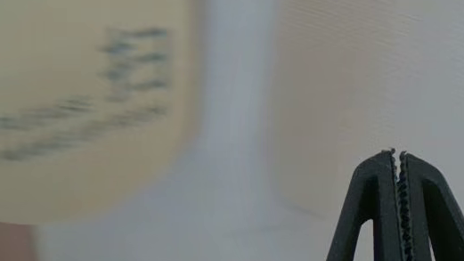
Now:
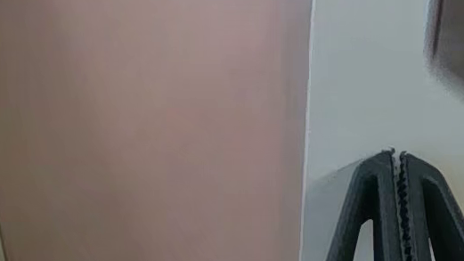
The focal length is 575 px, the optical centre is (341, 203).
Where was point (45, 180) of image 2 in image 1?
out of view
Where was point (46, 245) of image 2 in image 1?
out of view
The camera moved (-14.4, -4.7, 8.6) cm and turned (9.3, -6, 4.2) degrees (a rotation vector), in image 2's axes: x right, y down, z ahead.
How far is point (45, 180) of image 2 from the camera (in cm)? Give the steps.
Match in image 1: out of view, so can't triangulate
Estimated depth: about 41.5 cm
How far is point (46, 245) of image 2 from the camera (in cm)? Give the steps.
Match in image 1: out of view, so can't triangulate
Estimated depth: about 44.2 cm
